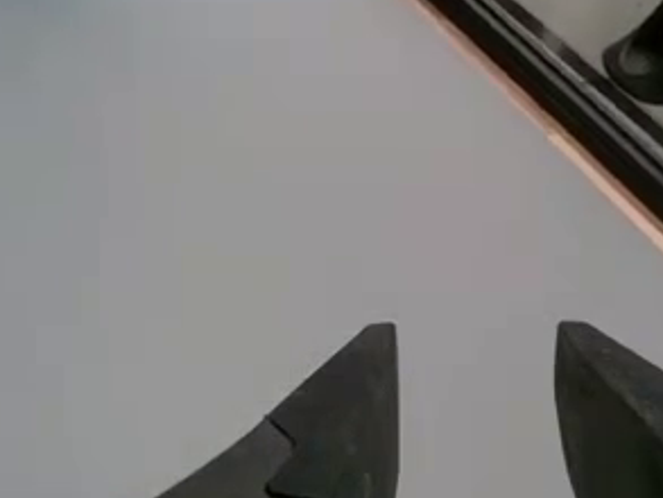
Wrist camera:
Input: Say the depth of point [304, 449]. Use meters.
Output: 0.068 m or so.
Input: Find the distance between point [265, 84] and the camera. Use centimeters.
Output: Point [265, 84] sits about 40.4 cm away.
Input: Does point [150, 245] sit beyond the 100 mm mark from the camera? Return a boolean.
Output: true
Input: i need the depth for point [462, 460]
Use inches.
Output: Depth: 11.9 in.
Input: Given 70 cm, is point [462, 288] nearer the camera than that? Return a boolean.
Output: true
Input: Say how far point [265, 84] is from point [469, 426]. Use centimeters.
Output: 21.2 cm
